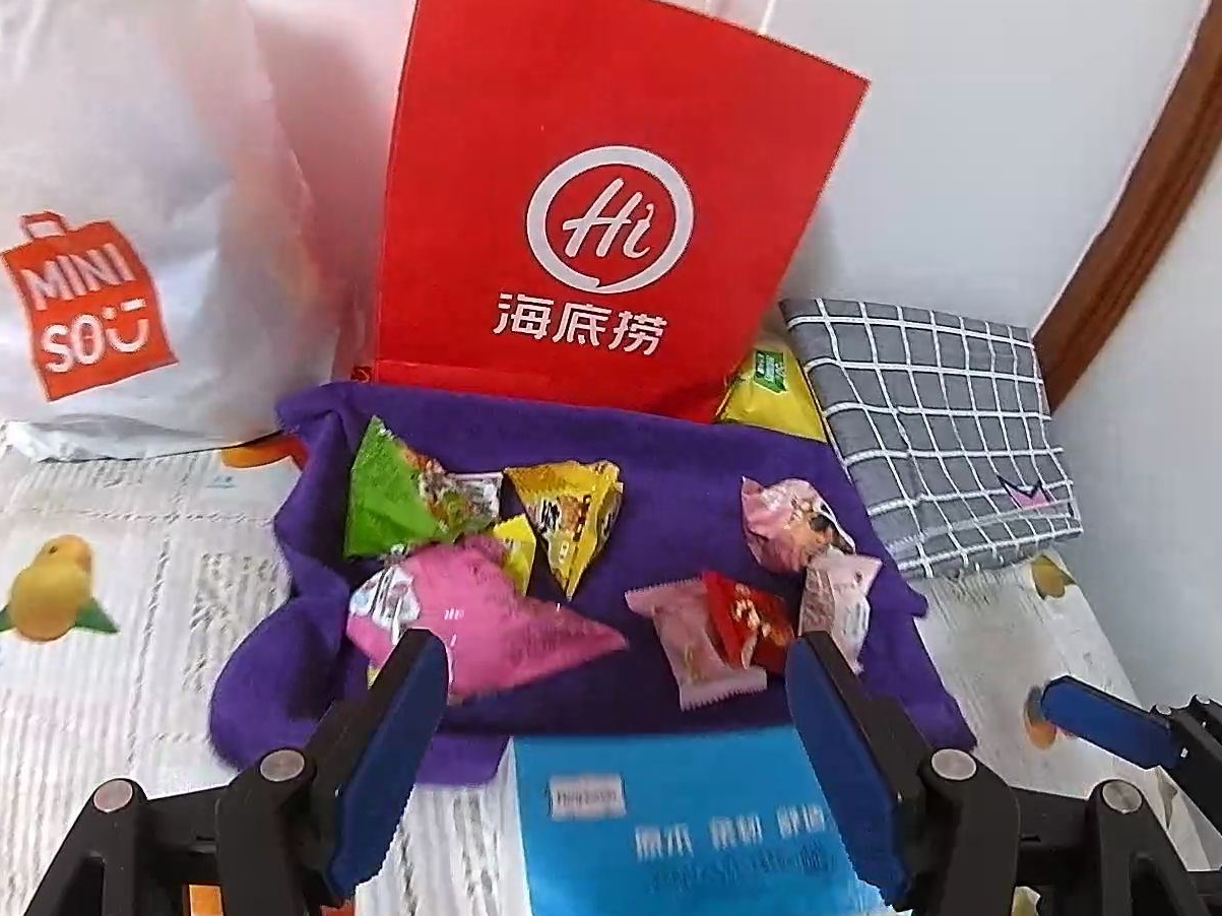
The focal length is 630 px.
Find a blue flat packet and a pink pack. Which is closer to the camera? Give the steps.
Blue flat packet: pixel (680, 842), depth: about 18.8 cm
Pink pack: pixel (497, 629), depth: about 22.8 cm
Compare the depths: 18.8 < 22.8
Closer to the camera: blue flat packet
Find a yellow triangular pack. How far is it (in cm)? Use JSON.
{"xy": [573, 512], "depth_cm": 30.6}
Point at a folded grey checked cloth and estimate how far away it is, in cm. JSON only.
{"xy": [934, 426], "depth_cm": 47.2}
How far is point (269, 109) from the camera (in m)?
0.231
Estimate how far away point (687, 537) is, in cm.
36.9
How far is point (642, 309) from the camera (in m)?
0.336
